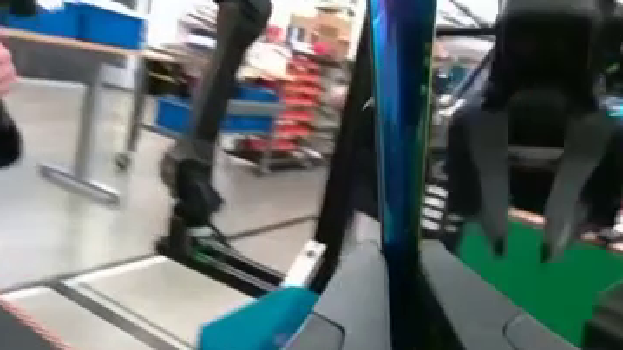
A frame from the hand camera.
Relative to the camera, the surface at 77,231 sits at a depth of 3.37 m.
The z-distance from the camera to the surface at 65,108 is 5.09 m.
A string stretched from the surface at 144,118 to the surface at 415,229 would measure 4.64 m.
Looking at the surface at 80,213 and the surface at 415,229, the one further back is the surface at 80,213.
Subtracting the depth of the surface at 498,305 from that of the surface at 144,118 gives 4.44 m.
